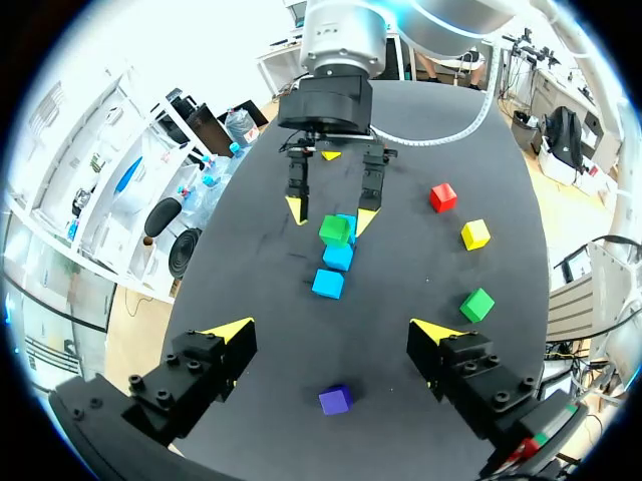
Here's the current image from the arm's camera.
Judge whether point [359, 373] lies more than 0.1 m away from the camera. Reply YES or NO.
YES
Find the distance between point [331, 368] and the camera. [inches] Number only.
9.6
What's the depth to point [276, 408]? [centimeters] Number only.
23.0
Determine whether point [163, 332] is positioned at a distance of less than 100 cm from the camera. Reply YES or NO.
NO
